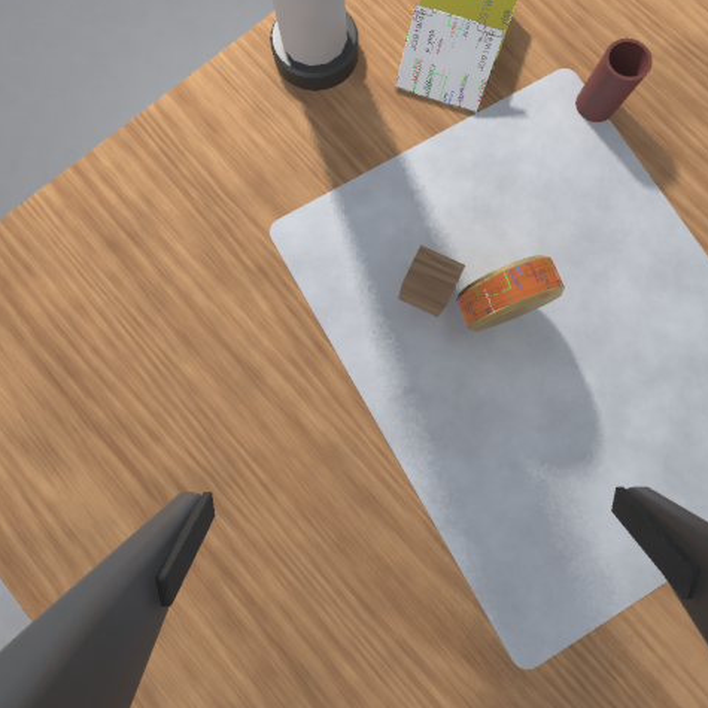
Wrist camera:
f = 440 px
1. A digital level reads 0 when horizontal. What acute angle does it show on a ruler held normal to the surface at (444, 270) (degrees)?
90 degrees
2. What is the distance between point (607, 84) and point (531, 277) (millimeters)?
223 mm
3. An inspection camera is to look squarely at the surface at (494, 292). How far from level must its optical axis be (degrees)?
55 degrees
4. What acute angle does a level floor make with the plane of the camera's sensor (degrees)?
8 degrees
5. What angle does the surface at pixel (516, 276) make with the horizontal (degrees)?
8 degrees
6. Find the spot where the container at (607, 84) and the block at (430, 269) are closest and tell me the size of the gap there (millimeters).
223 mm
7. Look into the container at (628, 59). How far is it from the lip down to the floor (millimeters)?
54 mm
